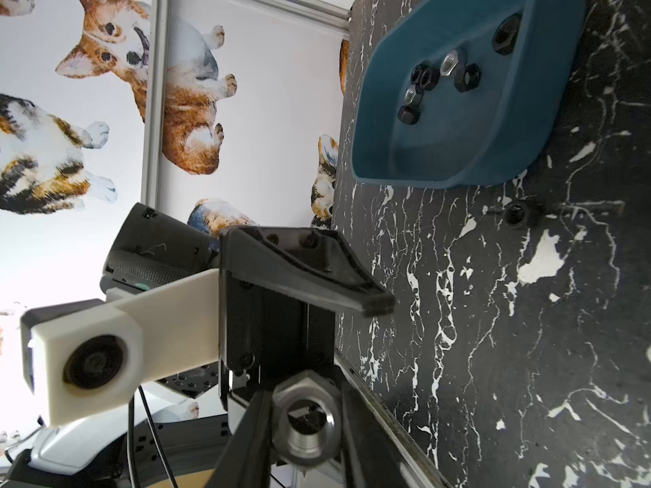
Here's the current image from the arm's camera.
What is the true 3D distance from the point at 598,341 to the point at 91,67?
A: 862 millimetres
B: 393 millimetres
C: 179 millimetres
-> A
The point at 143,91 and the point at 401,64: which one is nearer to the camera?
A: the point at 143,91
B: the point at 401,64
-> B
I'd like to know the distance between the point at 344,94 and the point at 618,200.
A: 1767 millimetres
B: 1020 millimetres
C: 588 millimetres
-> C
